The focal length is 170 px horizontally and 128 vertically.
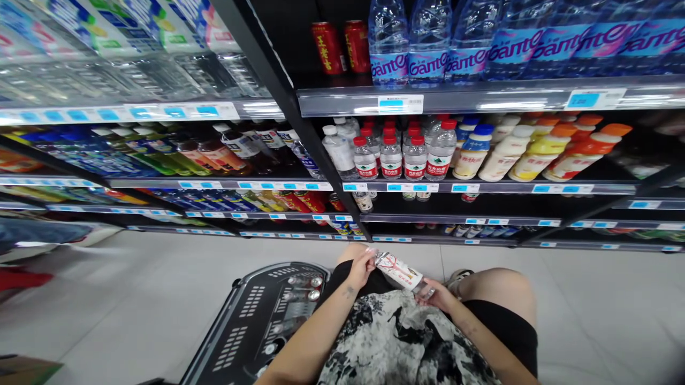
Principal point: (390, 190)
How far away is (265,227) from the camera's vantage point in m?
1.196

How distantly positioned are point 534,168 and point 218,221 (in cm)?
169.6

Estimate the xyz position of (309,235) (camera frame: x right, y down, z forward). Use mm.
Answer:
(-521, 389, 1100)

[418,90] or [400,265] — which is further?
[400,265]

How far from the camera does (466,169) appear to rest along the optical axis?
48.3 centimetres

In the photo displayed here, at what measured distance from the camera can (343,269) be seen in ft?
1.720

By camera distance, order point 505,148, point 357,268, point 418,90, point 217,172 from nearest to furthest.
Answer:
point 418,90 < point 505,148 < point 357,268 < point 217,172

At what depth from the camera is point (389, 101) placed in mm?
299

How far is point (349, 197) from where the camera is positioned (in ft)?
2.061

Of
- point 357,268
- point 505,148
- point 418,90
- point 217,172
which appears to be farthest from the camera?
point 217,172

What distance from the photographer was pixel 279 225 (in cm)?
118.1

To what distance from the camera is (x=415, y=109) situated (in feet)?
0.990

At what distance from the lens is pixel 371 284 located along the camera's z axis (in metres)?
0.501

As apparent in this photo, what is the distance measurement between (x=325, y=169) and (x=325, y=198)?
34.9 centimetres

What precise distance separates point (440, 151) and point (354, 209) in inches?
17.89

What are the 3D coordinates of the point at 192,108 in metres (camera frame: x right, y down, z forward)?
(-0.384, -0.211, 0.331)

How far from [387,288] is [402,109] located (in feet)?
2.022

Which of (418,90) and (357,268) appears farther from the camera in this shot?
(357,268)

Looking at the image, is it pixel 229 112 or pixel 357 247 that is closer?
pixel 229 112

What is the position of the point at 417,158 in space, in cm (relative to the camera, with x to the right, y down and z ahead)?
(8.9, -13.8, 54.8)

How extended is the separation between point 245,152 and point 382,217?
0.607 metres

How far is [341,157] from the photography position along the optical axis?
443mm

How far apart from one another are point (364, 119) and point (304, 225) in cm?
106.7
